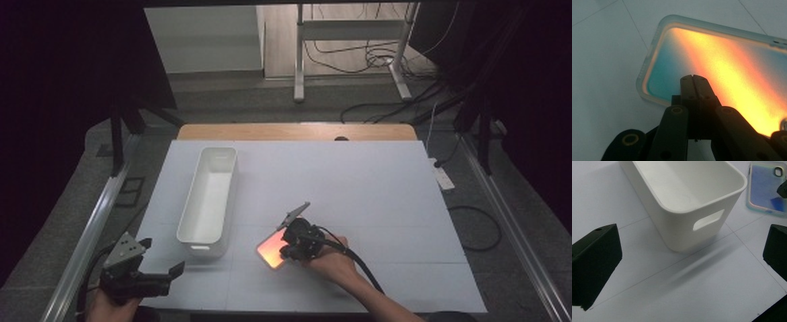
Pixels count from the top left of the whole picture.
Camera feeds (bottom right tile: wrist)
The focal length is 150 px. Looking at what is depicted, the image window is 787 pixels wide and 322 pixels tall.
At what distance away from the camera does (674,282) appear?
0.622 feet

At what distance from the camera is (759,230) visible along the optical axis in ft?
0.762

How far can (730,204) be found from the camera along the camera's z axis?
156mm

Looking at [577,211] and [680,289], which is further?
[577,211]

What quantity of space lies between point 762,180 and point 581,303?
346 millimetres

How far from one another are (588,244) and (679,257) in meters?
0.149

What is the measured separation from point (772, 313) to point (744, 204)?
6.99 inches

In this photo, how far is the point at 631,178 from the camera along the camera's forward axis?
0.236 meters

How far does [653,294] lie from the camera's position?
18.2 centimetres

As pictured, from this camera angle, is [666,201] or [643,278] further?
[666,201]

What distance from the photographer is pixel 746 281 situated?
0.191 meters

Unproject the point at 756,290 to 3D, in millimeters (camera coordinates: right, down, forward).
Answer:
(100, 64, 185)

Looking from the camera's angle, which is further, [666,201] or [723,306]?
[666,201]

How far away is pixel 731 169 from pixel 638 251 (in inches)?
6.24

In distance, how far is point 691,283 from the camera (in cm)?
18.9

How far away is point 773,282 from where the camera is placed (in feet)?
0.625

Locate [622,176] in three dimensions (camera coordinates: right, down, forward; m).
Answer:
(-0.113, -0.131, 0.292)
